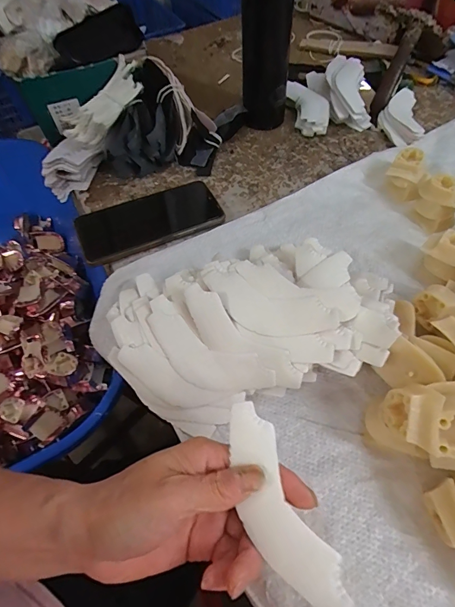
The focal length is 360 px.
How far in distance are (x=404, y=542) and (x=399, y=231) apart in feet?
0.974

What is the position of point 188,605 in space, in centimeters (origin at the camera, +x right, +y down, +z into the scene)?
(-4.1, 32.6, 42.5)

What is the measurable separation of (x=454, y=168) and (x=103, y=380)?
0.549 meters

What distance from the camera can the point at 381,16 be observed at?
1.944 feet

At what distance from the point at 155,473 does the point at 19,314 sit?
1.249 ft

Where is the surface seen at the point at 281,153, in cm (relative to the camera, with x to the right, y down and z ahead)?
(7.8, -21.6, 49.2)

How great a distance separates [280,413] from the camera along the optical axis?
0.304 meters

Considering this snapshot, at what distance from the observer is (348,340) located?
0.923 feet

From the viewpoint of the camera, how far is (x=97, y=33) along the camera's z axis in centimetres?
44.4

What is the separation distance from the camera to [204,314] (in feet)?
0.986

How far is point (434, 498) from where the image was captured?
9.62 inches

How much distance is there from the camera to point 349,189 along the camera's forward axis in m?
0.434

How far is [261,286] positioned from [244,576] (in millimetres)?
191

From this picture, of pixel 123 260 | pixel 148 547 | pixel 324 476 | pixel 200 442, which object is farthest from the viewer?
pixel 123 260

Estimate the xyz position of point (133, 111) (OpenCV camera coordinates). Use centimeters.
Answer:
(-12.3, -25.4, 45.2)

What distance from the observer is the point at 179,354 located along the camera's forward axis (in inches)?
12.14

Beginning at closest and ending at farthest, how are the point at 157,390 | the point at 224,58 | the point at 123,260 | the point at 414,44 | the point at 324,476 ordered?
the point at 324,476
the point at 157,390
the point at 123,260
the point at 414,44
the point at 224,58

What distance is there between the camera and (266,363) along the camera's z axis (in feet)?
0.951

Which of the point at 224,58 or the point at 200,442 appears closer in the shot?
the point at 200,442

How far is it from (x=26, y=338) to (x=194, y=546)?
0.329 metres

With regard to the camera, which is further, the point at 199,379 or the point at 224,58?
the point at 224,58

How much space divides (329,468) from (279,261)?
0.180 metres

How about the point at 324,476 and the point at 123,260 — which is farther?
the point at 123,260
